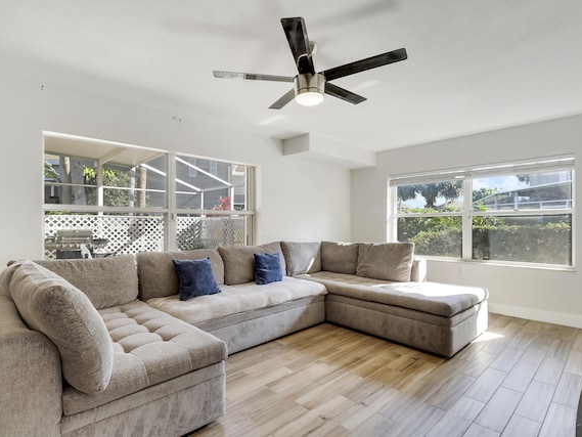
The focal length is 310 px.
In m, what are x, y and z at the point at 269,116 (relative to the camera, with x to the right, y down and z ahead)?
(-0.25, -1.21, 3.66)

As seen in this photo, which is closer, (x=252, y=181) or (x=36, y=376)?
(x=36, y=376)

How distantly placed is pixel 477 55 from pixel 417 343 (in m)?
2.44

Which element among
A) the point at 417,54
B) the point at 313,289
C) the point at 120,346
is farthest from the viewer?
the point at 313,289

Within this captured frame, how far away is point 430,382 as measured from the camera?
90.6 inches

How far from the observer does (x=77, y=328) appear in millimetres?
1298

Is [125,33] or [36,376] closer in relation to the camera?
[36,376]

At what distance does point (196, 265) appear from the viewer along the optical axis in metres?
3.01

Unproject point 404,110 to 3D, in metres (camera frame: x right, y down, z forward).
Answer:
(1.25, -1.19, 3.39)

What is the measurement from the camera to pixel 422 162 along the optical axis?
4840mm

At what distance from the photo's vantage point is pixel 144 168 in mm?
3531

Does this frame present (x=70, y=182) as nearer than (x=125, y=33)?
No

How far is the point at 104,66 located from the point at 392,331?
11.4 ft

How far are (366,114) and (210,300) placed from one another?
261 centimetres

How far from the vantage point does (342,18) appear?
188 cm

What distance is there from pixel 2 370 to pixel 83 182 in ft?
7.52

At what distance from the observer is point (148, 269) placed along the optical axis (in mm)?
2884

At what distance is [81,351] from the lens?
1.31m

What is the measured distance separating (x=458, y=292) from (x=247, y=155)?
10.0 ft

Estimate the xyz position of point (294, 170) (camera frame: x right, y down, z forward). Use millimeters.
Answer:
(51, -758, 4879)

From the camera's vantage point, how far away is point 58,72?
2.60 m

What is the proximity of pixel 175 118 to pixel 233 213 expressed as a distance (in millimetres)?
1391

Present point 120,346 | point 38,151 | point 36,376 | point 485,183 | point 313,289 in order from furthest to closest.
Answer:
point 485,183
point 313,289
point 38,151
point 120,346
point 36,376
